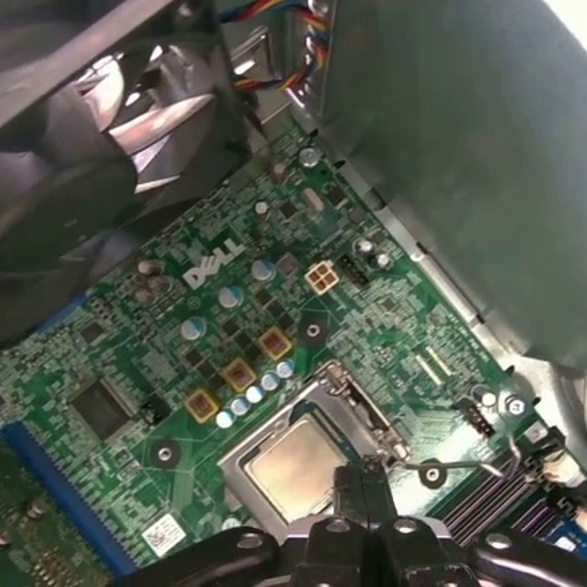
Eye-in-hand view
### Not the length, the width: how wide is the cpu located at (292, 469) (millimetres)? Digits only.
33

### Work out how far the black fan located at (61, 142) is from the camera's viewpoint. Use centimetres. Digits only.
10.5

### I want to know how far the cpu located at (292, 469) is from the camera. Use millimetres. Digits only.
207

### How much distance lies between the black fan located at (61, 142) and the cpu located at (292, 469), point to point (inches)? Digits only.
5.9

